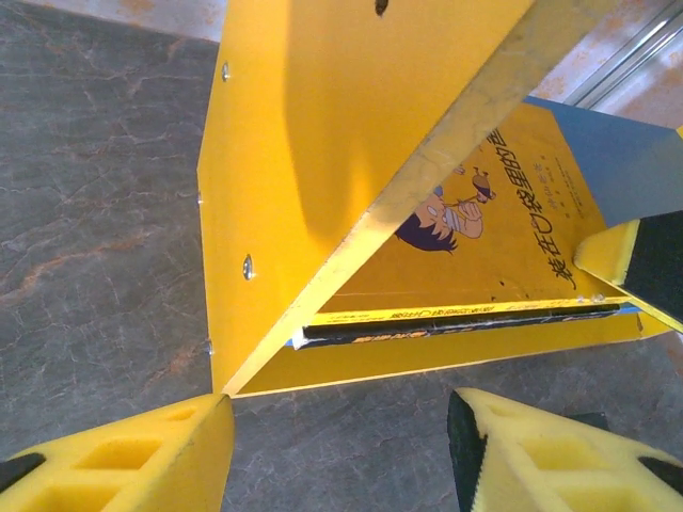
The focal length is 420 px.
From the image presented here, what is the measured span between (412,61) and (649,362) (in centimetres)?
56.6

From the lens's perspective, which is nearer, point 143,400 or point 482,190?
point 482,190

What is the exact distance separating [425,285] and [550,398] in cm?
30.4

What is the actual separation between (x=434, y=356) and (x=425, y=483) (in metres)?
0.10

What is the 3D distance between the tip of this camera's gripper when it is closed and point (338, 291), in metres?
0.08

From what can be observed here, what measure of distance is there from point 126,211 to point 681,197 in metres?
0.49

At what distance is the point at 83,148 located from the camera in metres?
0.34

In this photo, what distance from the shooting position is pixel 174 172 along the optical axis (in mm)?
361

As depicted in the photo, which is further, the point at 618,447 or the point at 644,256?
the point at 644,256

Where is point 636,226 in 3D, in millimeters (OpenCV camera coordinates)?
(148, -15, 205)

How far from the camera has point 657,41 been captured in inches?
22.48

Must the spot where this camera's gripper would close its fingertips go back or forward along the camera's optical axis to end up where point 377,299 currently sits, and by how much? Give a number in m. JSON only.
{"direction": "forward", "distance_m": 0.080}

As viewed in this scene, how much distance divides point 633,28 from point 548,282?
0.57 meters

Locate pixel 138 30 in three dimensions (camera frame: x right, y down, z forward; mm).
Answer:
(-200, -229, 420)

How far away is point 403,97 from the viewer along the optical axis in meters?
0.08

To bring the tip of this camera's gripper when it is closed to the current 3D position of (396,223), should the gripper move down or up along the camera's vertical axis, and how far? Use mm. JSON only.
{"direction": "up", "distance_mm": 43}

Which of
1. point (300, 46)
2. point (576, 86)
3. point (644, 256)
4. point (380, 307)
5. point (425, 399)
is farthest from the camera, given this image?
point (576, 86)

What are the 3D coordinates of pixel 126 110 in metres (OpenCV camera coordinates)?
(-0.187, -0.131, 0.371)

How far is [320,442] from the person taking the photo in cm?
30.5

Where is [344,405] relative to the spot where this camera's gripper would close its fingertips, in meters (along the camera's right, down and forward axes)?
(0.005, 0.081, 0.231)

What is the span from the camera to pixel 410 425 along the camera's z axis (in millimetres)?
338

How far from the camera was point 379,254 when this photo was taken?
0.18 meters

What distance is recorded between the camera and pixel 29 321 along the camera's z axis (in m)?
0.27

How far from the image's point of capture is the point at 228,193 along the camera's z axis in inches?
9.53

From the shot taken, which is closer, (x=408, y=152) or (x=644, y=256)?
(x=408, y=152)

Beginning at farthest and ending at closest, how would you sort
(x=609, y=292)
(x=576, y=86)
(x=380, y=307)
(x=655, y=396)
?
(x=576, y=86) > (x=655, y=396) > (x=609, y=292) > (x=380, y=307)

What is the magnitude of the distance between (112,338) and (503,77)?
29.4 centimetres
